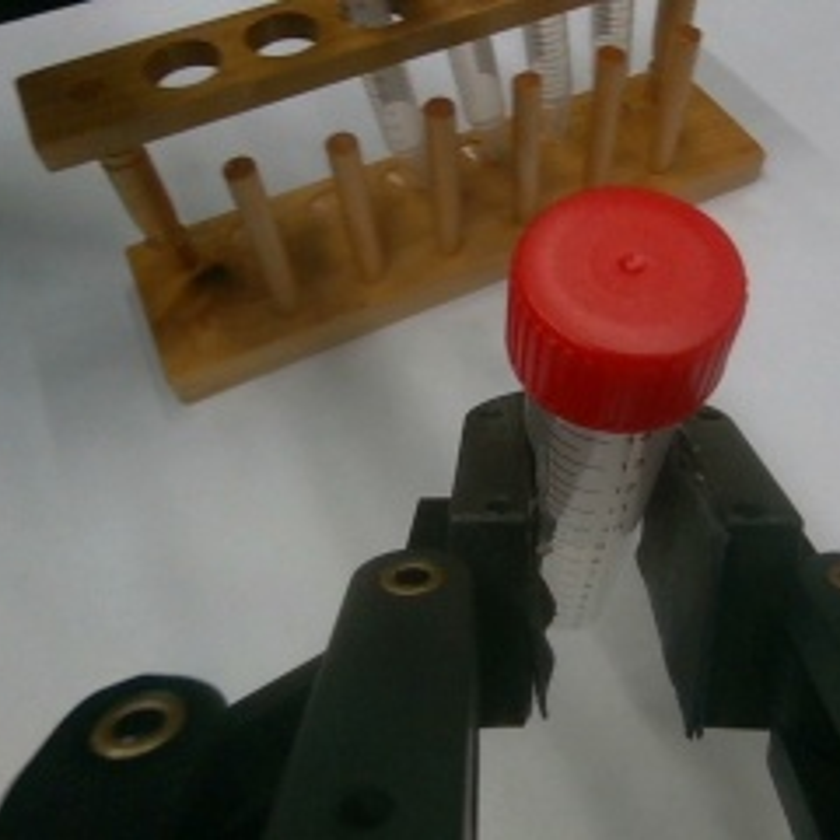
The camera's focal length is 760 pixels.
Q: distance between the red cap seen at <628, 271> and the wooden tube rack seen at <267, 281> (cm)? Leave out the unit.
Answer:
21.0
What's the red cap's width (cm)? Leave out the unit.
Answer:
1.8
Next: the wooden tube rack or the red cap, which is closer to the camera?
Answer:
red cap
